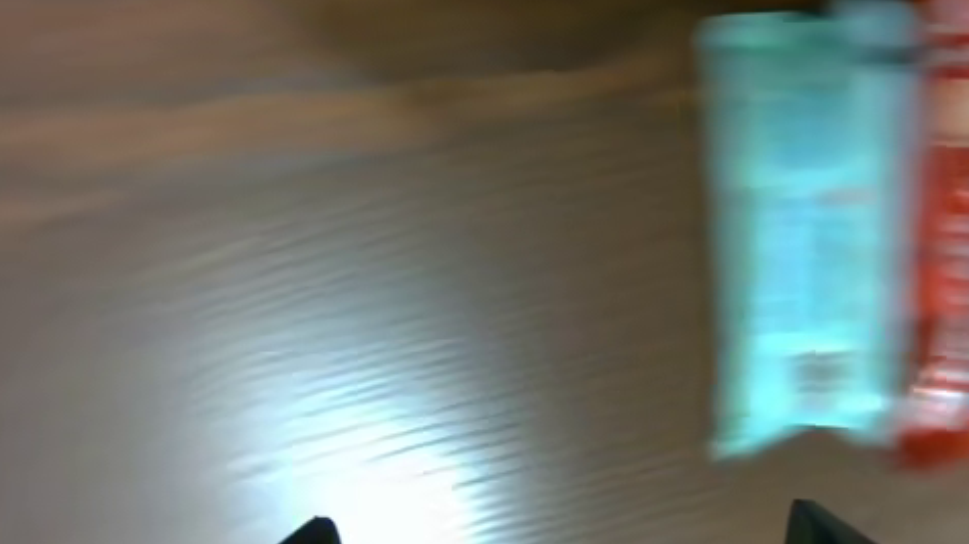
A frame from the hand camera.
Can the hand, opened 4 in, get around the pale green packet? Answer yes or no.
yes
From this vantage point, how far off is the pale green packet?
6.7 in
Actual length of the pale green packet, please.
4.7 in
